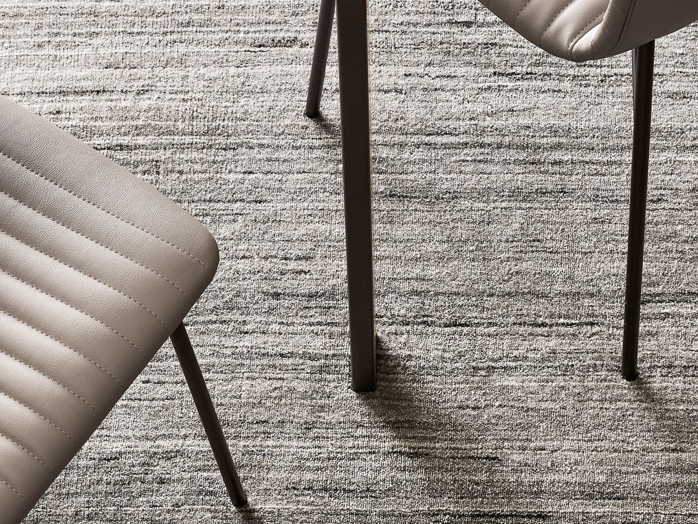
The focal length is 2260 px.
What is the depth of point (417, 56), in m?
2.489
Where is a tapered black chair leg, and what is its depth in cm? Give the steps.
Location: (638, 209)
Opposite edges: (627, 376), (645, 44)
Apparent size = sqrt((645 - 627)^2 + (376 - 44)^2) = 332 px
True size ≈ 31.5 cm
Depth = focal length * true size / apparent size = 2260 * 31.5 / 332 = 214.4 cm
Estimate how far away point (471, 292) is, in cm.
233.3
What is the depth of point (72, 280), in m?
1.872
